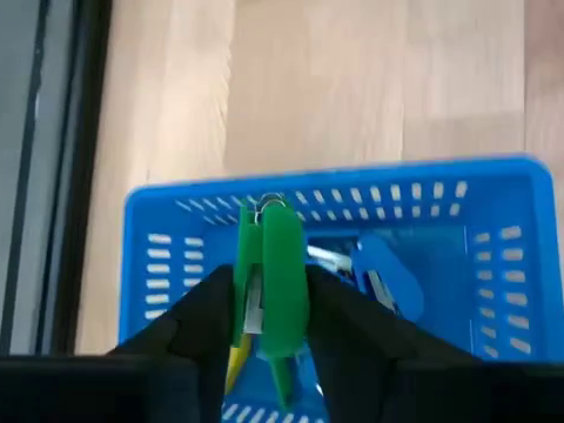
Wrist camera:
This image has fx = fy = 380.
Looking at this frame, how far are the fingertips from the stapler remover at (274, 276)?
about 1.9 cm
